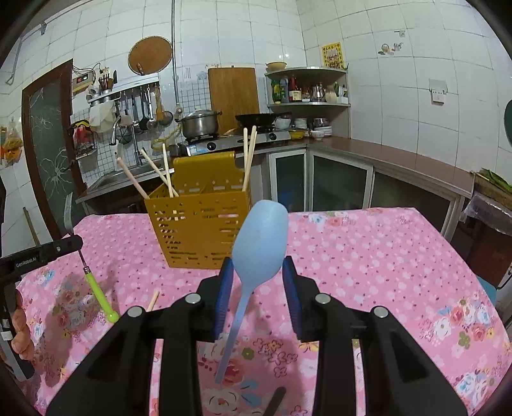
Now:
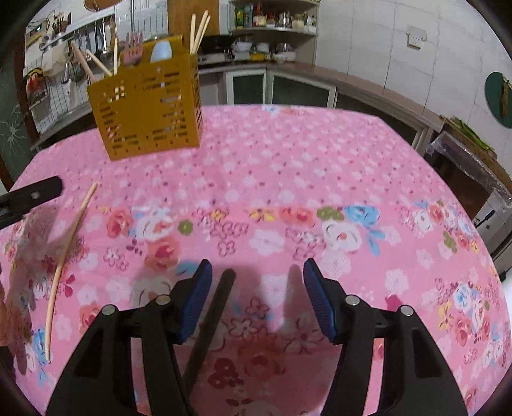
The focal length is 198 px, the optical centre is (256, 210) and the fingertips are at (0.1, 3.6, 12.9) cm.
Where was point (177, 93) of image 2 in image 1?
[234, 225]
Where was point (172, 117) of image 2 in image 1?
[230, 245]
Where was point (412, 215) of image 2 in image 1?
[432, 326]
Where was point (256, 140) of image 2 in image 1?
[305, 265]
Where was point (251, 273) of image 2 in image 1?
[297, 388]
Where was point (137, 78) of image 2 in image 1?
[196, 206]
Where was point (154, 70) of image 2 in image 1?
[212, 201]
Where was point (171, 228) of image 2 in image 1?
[235, 352]
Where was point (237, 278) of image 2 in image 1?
[287, 392]
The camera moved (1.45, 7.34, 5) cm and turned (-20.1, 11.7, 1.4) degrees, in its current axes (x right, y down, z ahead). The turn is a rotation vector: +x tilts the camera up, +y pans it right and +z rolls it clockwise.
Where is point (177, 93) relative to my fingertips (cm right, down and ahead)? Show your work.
Match in image 1: (234, 225)
Lens distortion: too large to triangulate
Depth by eye ≈ 19.6 cm
Right of the camera ≈ -9.6 cm
Down from the camera ≈ -14.2 cm
Offset = (right, down, depth) − fingertips = (-9.6, -14.2, 19.6) − (0.1, 3.6, 12.9) = (-9.7, -17.8, 6.7) cm
Between the fingers? no
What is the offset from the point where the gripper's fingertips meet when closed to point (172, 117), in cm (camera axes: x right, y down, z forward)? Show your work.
Match in image 1: (230, 245)
Lens distortion: too large to triangulate
Depth by eye ≈ 21.8 cm
Right of the camera ≈ -10.8 cm
Down from the camera ≈ -12.0 cm
Offset = (right, down, depth) − fingertips = (-10.8, -12.0, 21.8) − (0.1, 3.6, 12.9) = (-10.9, -15.6, 8.9) cm
Between the fingers? no
